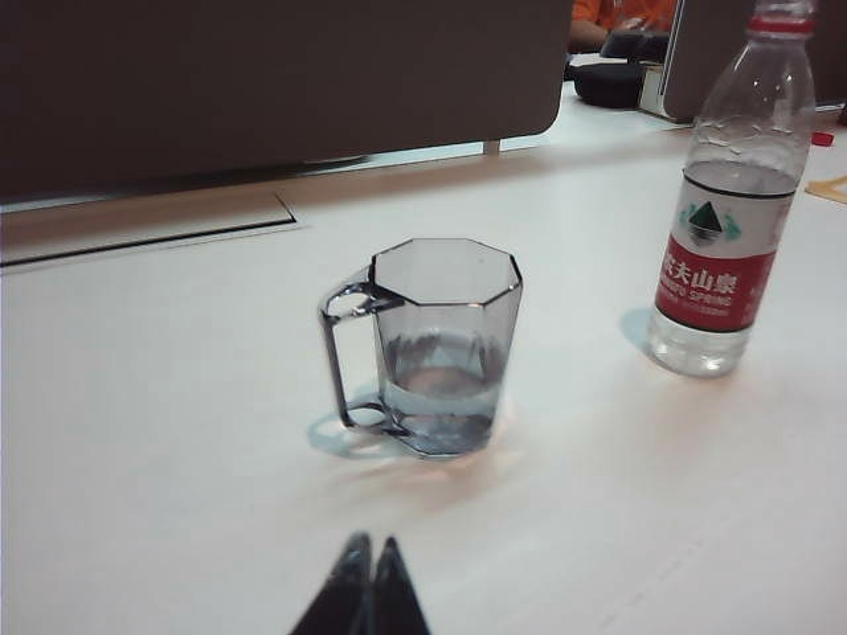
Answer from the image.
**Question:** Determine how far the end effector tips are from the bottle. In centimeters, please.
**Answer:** Approximately 32.8 cm.

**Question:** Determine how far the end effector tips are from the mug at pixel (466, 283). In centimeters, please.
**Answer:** Approximately 25.8 cm.

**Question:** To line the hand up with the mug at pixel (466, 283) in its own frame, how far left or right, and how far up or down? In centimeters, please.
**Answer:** 2.5 cm to the right, 7.0 cm down.

